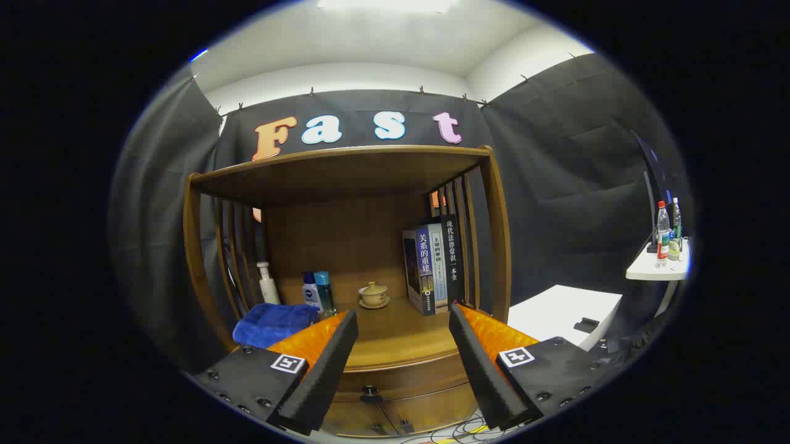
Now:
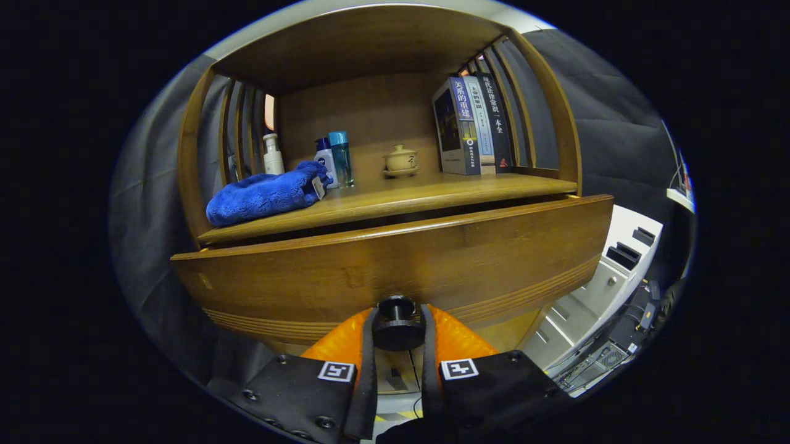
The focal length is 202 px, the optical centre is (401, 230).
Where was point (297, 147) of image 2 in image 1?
[286, 267]
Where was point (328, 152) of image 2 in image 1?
[314, 286]
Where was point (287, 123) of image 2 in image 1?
[275, 244]
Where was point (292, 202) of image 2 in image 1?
hidden
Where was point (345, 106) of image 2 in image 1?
[327, 236]
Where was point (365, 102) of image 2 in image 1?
[344, 233]
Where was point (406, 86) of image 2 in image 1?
[379, 216]
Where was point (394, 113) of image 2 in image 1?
[368, 246]
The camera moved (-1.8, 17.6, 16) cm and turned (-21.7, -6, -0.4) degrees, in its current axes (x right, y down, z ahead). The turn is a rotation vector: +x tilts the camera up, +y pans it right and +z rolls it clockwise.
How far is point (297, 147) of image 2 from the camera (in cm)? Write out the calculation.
Same point in image 1: (286, 267)
Lens distortion: too large to triangulate
Depth by eye ≈ 47.3 cm
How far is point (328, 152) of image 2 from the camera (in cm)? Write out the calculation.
Same point in image 1: (314, 286)
Lens distortion: too large to triangulate
Depth by eye ≈ 40.4 cm
